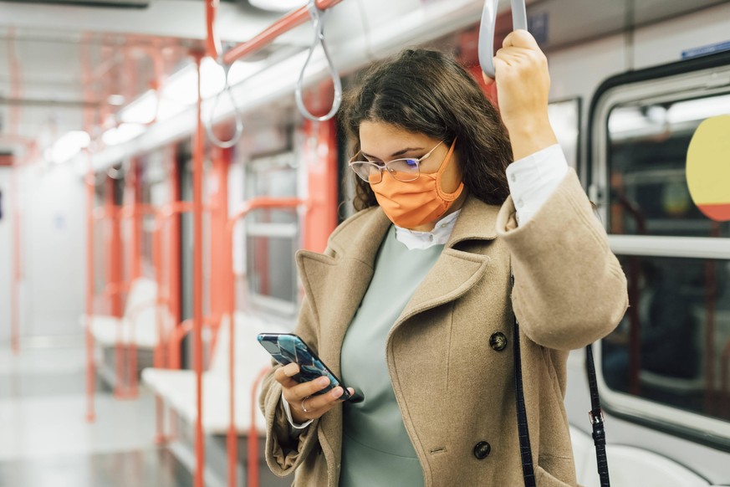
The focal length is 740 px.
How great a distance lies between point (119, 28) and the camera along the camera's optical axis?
3.34m

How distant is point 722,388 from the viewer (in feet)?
7.70

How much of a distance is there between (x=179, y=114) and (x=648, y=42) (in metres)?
4.61

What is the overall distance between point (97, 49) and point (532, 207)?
356 cm

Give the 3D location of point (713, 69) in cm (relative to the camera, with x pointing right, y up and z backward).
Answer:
(105, 52, -223)

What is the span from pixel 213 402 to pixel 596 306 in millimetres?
4282

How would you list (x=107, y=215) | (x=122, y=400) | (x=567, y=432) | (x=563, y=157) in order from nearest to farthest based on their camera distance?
(x=563, y=157) < (x=567, y=432) < (x=122, y=400) < (x=107, y=215)

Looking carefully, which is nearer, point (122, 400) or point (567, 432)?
point (567, 432)

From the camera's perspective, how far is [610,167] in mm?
2688

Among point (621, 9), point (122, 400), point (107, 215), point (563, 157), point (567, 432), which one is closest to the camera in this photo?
point (563, 157)

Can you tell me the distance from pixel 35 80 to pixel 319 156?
2.43 m

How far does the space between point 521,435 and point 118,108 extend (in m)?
6.15

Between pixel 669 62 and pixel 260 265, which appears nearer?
pixel 669 62

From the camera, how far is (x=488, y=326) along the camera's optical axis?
1265 mm

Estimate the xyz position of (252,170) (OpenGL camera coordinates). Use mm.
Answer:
(-953, 622, -6324)

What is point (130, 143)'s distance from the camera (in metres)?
8.38

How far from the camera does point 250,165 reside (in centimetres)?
637

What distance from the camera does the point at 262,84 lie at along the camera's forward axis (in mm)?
4176

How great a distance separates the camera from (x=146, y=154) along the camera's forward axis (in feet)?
27.9

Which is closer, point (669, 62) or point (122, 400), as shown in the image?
point (669, 62)

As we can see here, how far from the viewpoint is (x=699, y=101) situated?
231 centimetres

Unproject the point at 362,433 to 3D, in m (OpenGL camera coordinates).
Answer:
(0.00, -0.38, -1.48)

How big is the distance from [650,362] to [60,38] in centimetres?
298
